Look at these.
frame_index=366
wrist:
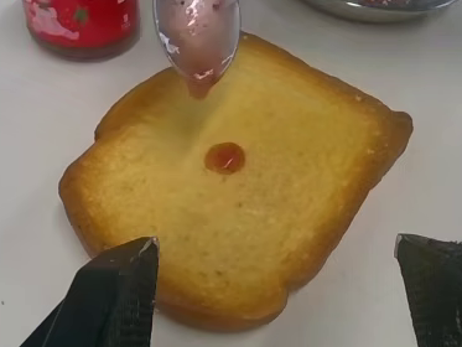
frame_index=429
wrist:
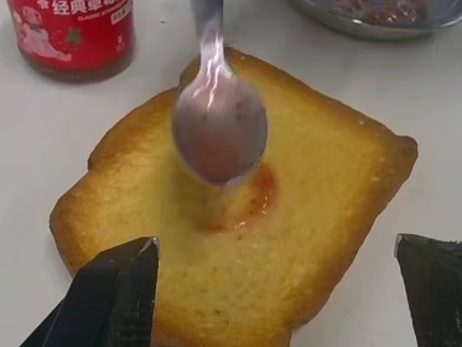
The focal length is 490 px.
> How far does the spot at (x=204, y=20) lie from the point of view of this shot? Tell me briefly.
Somewhere near 17.2 cm.
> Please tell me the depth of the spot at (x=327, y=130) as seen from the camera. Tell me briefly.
That's 21.3 cm.
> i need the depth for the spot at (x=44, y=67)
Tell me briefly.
Roughly 23.5 cm from the viewpoint.
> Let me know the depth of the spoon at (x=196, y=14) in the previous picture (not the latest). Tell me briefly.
About 16.2 cm.
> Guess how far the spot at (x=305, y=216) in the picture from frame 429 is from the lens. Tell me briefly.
Around 18.4 cm.
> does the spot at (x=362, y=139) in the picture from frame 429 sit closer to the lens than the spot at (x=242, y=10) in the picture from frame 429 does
yes
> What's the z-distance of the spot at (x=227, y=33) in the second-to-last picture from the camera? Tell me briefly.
About 16.7 cm.
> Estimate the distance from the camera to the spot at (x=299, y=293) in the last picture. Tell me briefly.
About 16.5 cm from the camera.
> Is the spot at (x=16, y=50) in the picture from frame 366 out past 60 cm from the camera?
no
